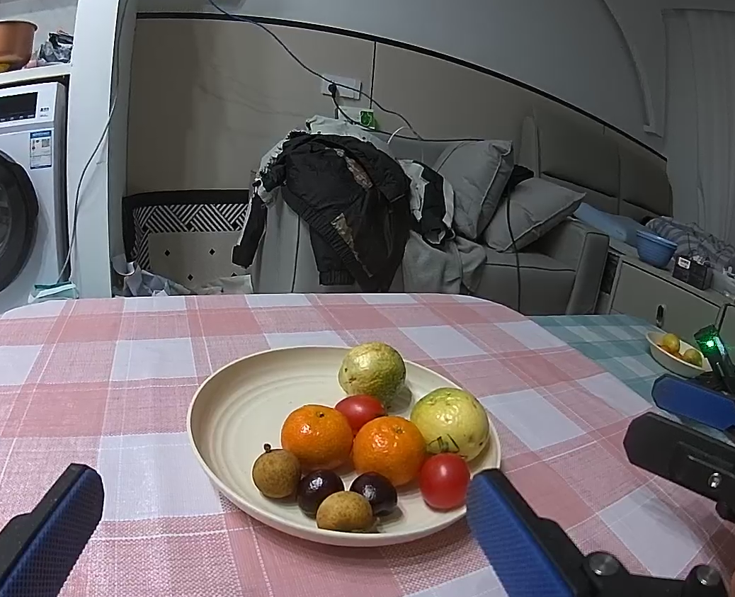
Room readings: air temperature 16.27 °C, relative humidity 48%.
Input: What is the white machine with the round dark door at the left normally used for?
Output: washing clothes
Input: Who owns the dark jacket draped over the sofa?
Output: I can't tell from the photo who owns the jacket.
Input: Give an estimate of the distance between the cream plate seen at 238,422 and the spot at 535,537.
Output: 23.2 cm.
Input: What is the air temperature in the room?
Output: The air temperature in the room is 16.27 °C.
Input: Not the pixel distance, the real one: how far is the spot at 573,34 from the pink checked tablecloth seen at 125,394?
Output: 334.0 cm.
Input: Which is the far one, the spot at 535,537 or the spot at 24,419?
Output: The spot at 24,419.
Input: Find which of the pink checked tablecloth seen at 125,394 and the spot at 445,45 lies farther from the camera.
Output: The spot at 445,45.
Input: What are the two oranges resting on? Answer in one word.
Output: Plate
